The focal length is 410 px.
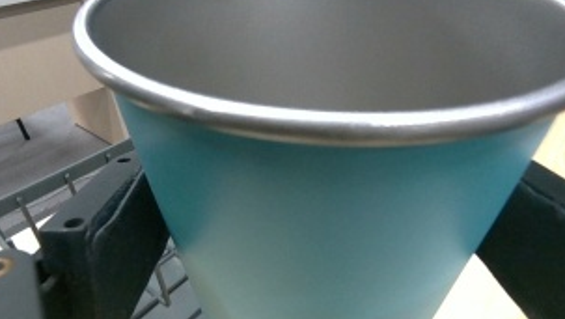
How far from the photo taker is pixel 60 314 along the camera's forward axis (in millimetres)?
68

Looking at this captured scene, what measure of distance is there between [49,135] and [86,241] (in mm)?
2204

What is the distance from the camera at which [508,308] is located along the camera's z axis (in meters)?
0.255

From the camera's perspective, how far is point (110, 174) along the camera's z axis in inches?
3.28

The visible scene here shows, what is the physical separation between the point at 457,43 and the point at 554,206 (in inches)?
1.58

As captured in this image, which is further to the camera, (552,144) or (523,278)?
(552,144)

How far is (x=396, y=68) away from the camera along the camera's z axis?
0.339 ft

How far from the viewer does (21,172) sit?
67.37 inches

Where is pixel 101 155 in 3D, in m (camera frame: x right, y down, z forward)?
(-0.113, -0.003, 0.254)

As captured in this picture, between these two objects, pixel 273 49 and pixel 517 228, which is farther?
pixel 273 49

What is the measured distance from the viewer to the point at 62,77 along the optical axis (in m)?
1.425

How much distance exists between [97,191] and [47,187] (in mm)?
187

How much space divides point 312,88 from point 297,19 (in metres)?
0.020

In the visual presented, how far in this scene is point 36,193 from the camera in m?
0.231

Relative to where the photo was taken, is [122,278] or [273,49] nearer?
[122,278]

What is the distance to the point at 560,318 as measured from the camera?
0.232 ft

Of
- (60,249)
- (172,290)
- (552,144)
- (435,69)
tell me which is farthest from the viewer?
(552,144)

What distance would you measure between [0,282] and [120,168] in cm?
3.1

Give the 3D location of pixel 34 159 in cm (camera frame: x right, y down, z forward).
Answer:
(-110.0, -0.1, 179.0)

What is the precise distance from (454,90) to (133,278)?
3.16 inches

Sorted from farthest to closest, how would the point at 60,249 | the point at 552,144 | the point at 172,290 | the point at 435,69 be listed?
the point at 552,144 → the point at 172,290 → the point at 435,69 → the point at 60,249

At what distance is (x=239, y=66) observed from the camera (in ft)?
0.343

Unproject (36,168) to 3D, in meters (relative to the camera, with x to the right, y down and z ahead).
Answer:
(-1.048, 0.039, 1.720)
